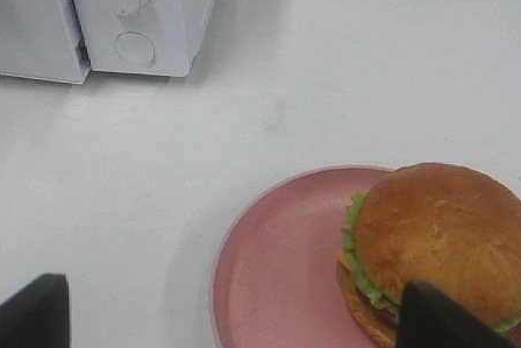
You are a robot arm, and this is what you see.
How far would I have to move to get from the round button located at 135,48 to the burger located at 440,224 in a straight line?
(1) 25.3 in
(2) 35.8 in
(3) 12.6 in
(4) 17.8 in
3
